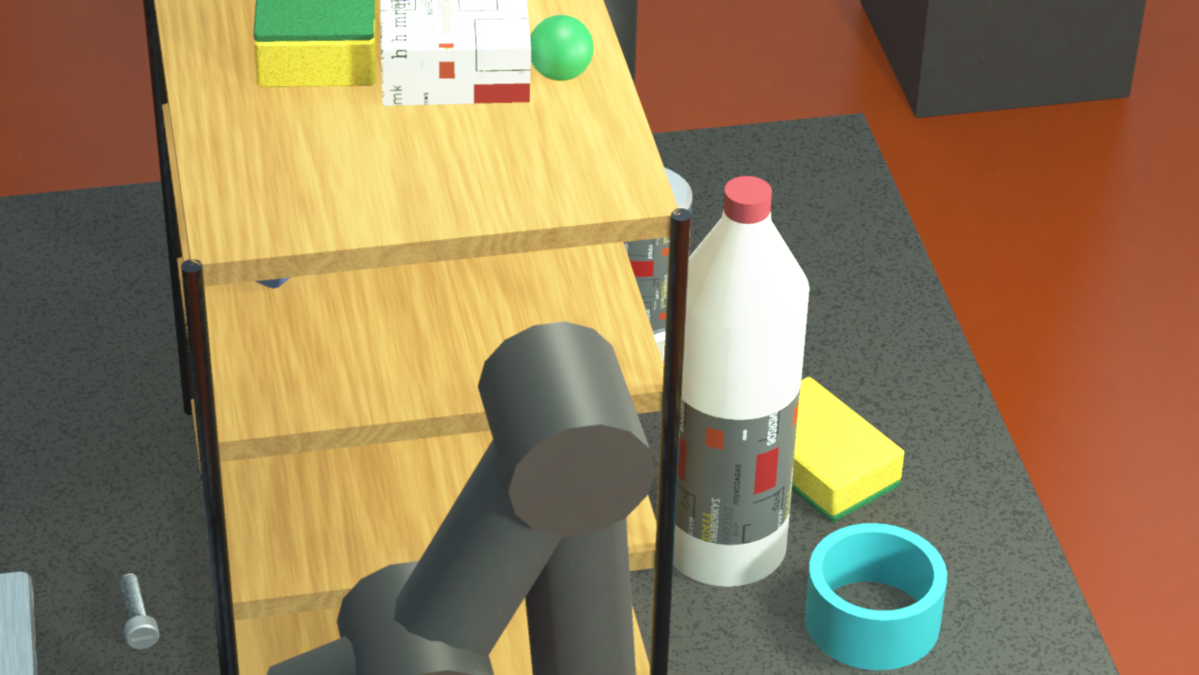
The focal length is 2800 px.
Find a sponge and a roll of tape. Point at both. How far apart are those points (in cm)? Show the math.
Sponge: at (839, 456), depth ~ 200.3 cm
Roll of tape: at (868, 627), depth ~ 186.4 cm
Gap in the image plane ~ 10.9 cm
Depth gap = 200.3 - 186.4 = 13.9 cm
Distance = sqrt(gap in the image plane**2 + depth gap**2) = sqrt(10.9**2 + 13.9**2) = 17.7 cm
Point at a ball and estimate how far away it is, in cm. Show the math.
Pixel: (561, 48)
Edges: (560, 15), (563, 79)
Size in pixels = sqrt((563 - 560)**2 + (79 - 15)**2) = 64 px
Physical size ~ 3.8 cm
Depth = focal length * physical size / size in pixels = 2800 * 3.8 / 64 = 166.2 cm
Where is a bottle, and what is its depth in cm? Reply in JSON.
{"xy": [739, 394], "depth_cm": 183.4}
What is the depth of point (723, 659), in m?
1.893
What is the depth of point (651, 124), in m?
3.519
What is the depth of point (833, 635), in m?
1.884
